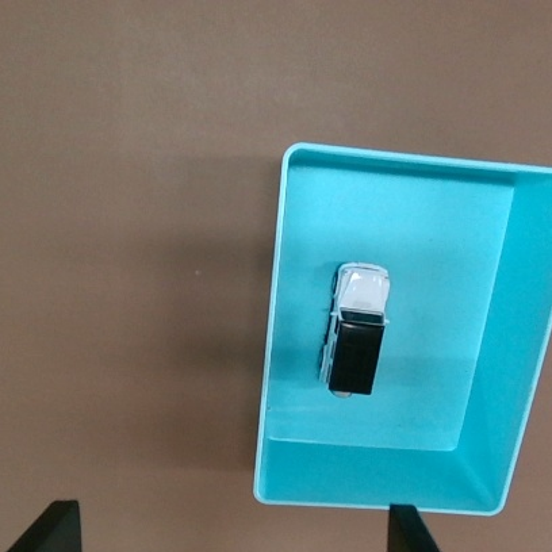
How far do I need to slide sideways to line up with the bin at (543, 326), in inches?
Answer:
Right: 9.6 inches
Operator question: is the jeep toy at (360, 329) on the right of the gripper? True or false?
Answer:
True
